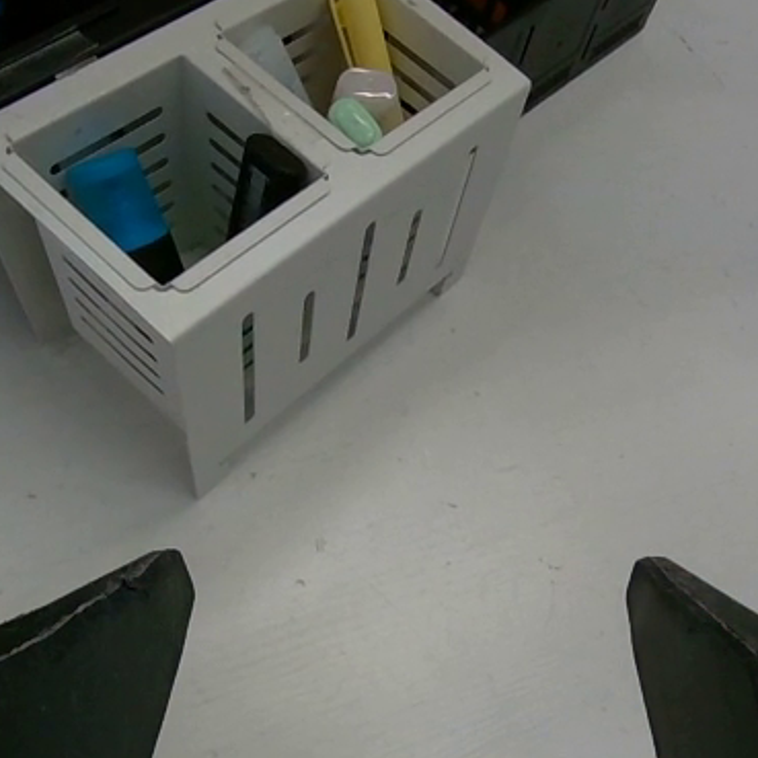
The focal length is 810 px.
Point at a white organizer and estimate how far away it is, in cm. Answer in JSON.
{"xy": [331, 245], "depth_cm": 28.8}
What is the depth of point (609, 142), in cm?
50.7
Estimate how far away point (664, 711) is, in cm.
12.6
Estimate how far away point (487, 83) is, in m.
0.318
